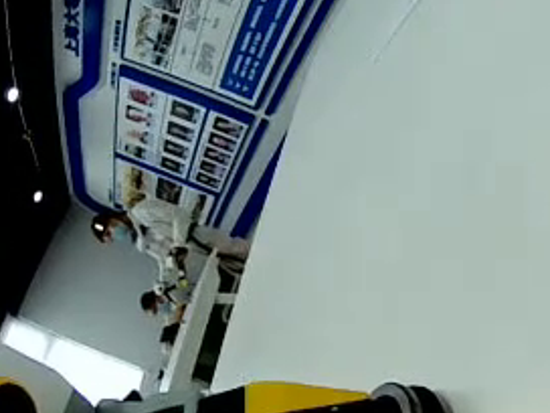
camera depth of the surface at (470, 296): 0.144 m.
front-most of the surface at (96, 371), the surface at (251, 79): The surface at (251, 79).
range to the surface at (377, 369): 0.188 m.
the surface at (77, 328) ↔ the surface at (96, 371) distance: 0.472 m.
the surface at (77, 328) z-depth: 3.865 m.
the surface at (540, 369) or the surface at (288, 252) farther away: The surface at (288, 252).
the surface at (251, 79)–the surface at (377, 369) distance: 2.741 m.
